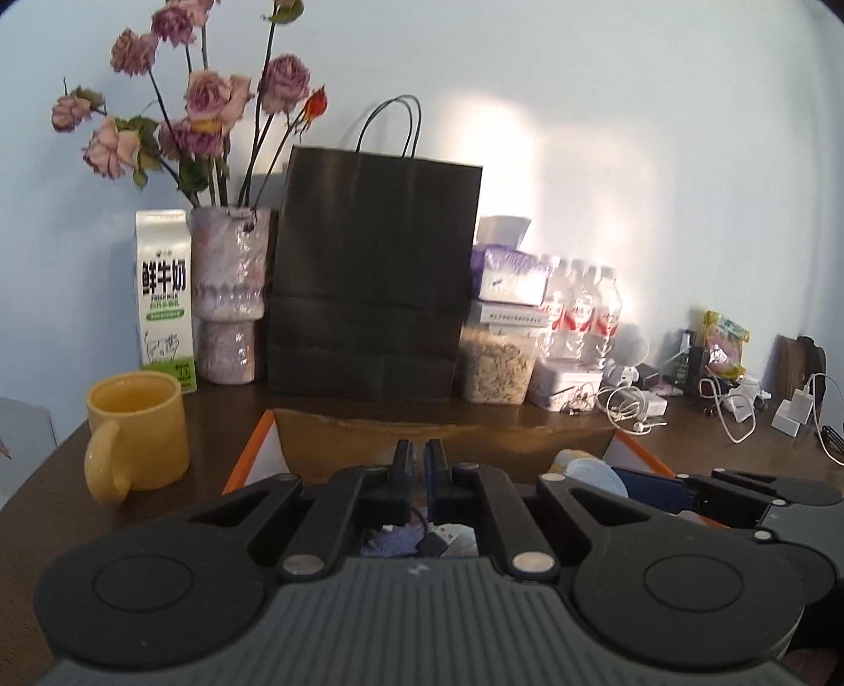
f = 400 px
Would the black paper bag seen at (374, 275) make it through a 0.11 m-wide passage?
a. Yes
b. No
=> b
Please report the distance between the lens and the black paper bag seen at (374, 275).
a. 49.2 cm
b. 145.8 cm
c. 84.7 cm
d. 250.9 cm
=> a
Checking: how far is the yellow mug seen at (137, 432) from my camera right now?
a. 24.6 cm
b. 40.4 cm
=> a
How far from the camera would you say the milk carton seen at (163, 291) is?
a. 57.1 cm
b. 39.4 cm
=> b
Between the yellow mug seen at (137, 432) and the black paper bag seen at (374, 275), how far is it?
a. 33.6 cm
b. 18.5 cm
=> a
